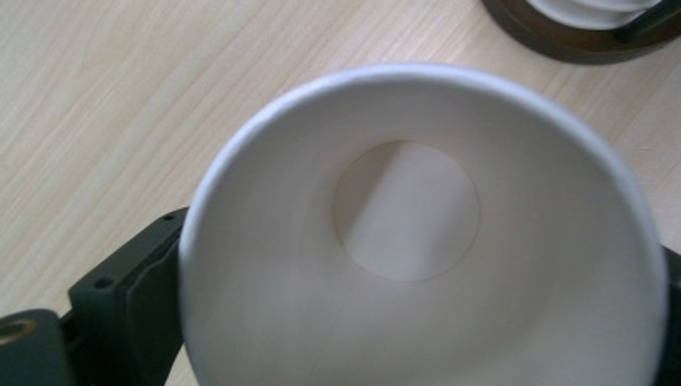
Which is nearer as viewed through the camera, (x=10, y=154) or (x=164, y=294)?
(x=164, y=294)

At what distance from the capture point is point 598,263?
0.062 meters

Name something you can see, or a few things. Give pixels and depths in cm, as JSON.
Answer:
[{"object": "cup", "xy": [406, 246], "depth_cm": 13.7}]

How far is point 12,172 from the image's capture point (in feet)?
0.595

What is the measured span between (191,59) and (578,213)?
0.577 ft

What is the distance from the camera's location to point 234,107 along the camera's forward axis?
0.173 metres

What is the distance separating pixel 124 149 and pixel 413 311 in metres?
0.155

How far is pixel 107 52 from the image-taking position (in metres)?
0.182

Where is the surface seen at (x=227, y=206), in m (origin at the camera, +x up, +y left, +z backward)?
(-0.003, 0.022, -0.070)

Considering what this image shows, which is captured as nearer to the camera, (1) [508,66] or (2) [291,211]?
(2) [291,211]

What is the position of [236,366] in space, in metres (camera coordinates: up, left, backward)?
(-0.034, 0.021, -0.071)

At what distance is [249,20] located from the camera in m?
0.176

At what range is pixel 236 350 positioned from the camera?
0.073 metres

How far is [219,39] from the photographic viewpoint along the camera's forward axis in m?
0.177

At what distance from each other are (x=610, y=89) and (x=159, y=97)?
20.8cm

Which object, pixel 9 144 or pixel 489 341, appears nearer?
pixel 489 341

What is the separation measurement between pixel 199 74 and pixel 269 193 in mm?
123

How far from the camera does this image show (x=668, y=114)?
6.06 inches
